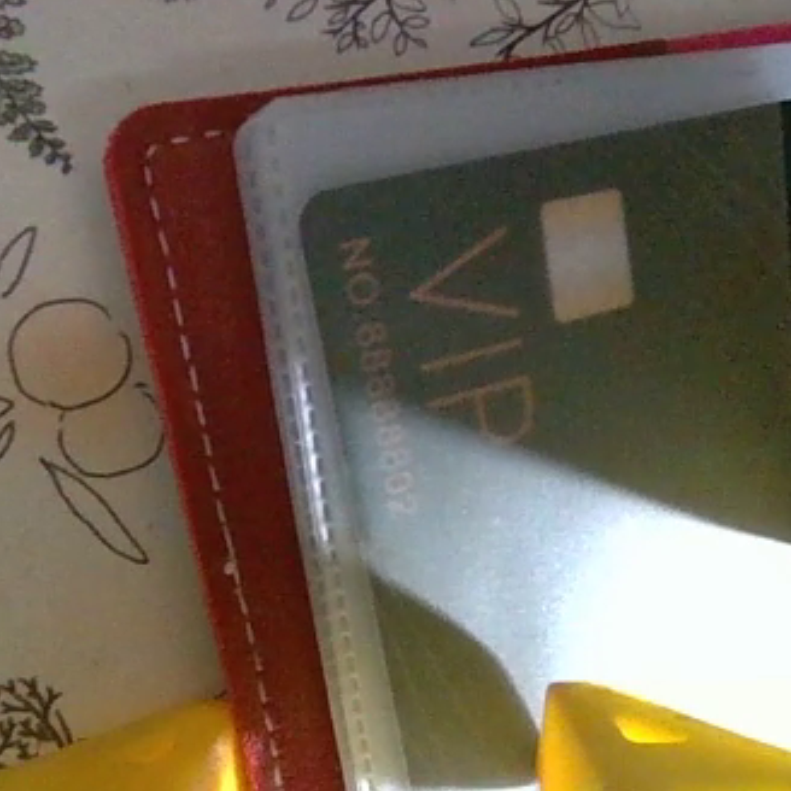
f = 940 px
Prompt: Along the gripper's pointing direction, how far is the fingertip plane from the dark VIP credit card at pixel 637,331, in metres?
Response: 0.015 m.

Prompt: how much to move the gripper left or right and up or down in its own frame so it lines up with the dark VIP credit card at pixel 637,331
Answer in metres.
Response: 0.023 m right; 0.038 m up.

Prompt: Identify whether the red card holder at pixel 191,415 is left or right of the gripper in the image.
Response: Left.

